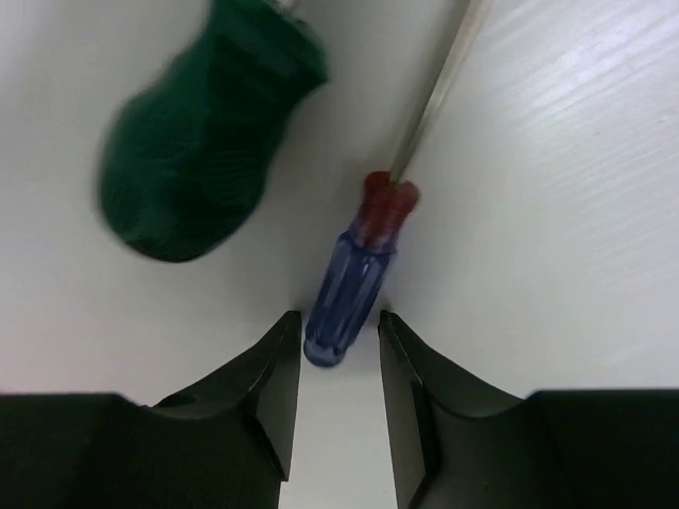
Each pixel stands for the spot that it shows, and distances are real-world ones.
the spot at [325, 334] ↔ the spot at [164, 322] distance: 7 centimetres
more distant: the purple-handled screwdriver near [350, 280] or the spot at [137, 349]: the spot at [137, 349]
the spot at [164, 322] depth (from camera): 16 centimetres
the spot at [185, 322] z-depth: 16 centimetres
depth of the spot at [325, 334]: 14 centimetres
